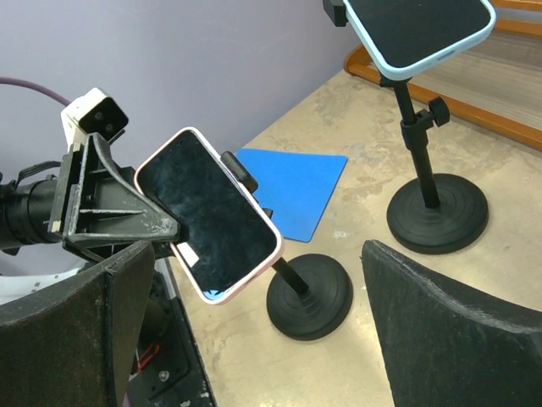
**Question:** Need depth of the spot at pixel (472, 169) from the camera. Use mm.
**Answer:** 468

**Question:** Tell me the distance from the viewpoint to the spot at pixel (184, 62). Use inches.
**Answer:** 24.8

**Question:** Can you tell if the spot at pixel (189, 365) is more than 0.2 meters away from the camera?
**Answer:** Yep.

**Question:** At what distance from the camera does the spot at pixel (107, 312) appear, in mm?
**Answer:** 102

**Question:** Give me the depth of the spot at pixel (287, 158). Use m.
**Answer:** 0.645

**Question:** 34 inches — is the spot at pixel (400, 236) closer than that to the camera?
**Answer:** Yep.

